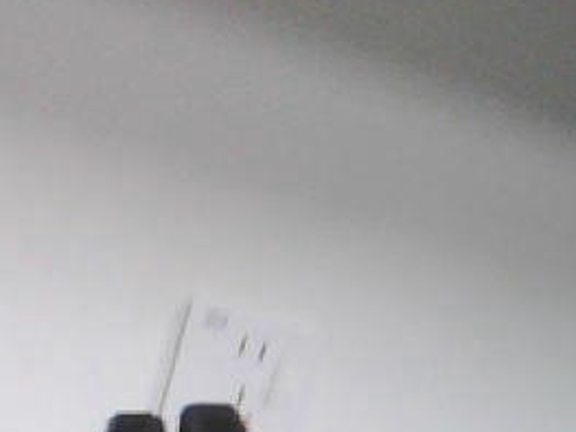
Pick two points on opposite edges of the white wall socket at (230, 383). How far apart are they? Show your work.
True size ~ 8.4 cm
Edge pixels: (173, 363), (307, 411)
Apparent size = sqrt((307 - 173)**2 + (411 - 363)**2) = 142 px
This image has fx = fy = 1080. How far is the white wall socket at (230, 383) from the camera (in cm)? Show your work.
Depth = focal length * true size / apparent size = 1080 * 8.4 / 142 = 63.9 cm
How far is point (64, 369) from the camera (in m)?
0.583
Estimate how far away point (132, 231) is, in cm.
59.9
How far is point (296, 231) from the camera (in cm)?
62.5
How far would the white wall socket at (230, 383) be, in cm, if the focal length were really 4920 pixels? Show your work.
Depth = focal length * true size / apparent size = 4920 * 8.4 / 142 = 291.0 cm
